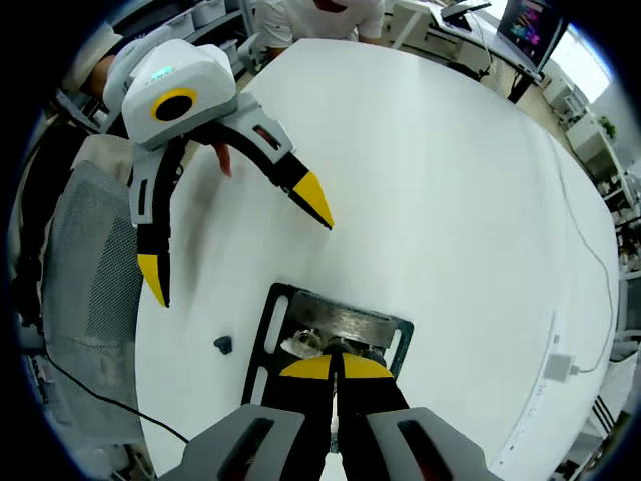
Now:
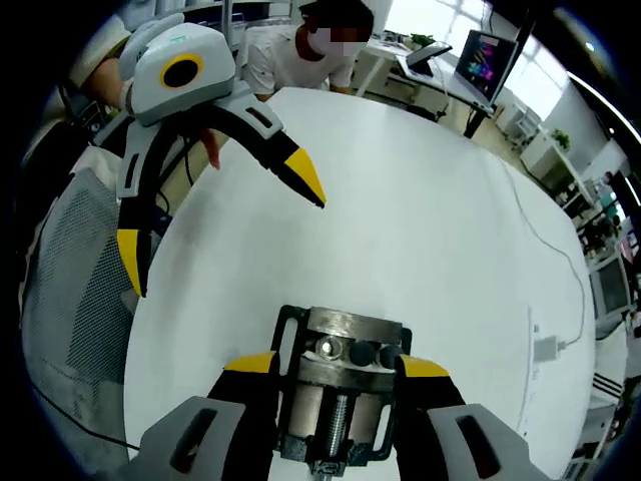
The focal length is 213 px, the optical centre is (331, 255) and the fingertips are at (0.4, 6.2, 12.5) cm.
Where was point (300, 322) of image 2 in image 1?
[290, 302]
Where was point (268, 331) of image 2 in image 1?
[260, 306]
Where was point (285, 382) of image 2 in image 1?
[270, 360]
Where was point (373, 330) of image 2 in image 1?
[359, 329]
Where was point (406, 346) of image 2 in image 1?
[404, 341]
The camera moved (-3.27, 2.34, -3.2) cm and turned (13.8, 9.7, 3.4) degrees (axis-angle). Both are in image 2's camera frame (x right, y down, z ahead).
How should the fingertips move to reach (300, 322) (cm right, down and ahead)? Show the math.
Match in image 1: (290, 302)
Lens distortion: small
Corrected for the turn = (290, 302) rotated by (-13.8, -9.7, -3.4) degrees = (250, 368)
Disparity in x = 250 - 300 = -50 px
Pixels from centre = 250 - 331 = -81 px
Depth = (focal length × move right - pixels from centre × move ahead) / disparity = (213 × (-3.27) - (-81) × (-3.2)) / (-50) = (-696.51 - 259.2) / (-50) = -955.71 / (-50) = 19.1 cm
Right of the camera ≈ -2.9 cm
Down from the camera ≈ 6.3 cm
From the fingertips = (right, down, depth) - fingertips = (-2.9, 6.3, 19.1) - (0.4, 6.2, 12.5) = (-3.3, 0.1, 6.6) cm
If I closed now, would that point be between the fingertips? no
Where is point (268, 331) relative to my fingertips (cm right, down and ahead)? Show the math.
Match in image 1: (260, 306)
Lens distortion: small
Corrected for the turn = (260, 306) rotated by (-13.8, -9.7, -3.4) degrees = (213, 378)
Disparity in x = 213 - 268 = -55 px
Pixels from centre = 213 - 331 = -118 px
Depth = (focal length × move right - pixels from centre × move ahead) / disparity = (213 × (-3.27) - (-118) × (-3.2)) / (-55) = (-696.51 - 377.6) / (-55) = -1074.11 / (-55) = 19.5 cm
Right of the camera ≈ -6.3 cm
Down from the camera ≈ 7.6 cm
From the fingertips = (right, down, depth) - fingertips = (-6.3, 7.6, 19.5) - (0.4, 6.2, 12.5) = (-6.7, 1.4, 7.0) cm
If I closed now, would that point be between the fingertips? no
